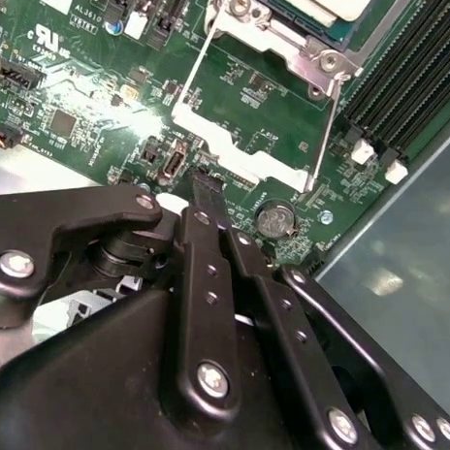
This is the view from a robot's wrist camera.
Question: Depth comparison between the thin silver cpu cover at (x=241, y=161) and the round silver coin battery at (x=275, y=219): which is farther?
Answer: round silver coin battery

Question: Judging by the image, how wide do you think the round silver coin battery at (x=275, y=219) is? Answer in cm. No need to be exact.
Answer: 2

